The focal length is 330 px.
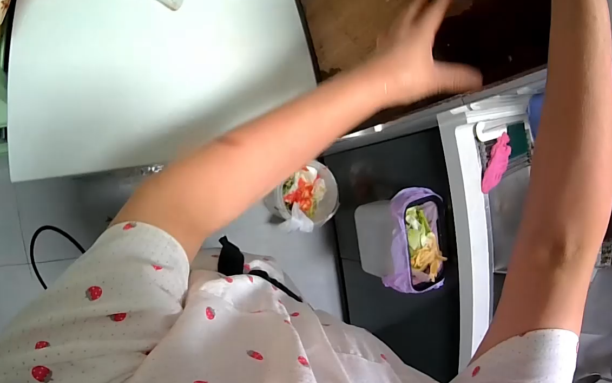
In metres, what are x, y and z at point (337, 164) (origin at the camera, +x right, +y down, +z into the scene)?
(0.128, -0.108, 1.339)

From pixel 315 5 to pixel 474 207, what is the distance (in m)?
0.622

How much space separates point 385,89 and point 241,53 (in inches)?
13.17

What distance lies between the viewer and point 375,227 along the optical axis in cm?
92.0

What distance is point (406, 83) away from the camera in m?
0.266

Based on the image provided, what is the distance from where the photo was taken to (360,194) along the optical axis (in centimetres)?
128.5

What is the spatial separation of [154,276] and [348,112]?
191 mm

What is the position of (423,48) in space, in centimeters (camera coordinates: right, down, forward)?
(10.9, -12.4, 26.8)

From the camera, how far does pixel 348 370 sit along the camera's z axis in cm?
21.0

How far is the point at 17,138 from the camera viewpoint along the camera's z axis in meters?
0.332

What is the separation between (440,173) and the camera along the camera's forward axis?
0.842 m

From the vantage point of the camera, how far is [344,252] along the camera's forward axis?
4.570ft

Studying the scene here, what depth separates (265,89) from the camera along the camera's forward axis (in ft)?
1.764

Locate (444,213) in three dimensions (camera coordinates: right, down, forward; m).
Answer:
(0.381, 0.070, 0.859)

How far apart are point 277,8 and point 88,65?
0.348 metres

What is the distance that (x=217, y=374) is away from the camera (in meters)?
0.161
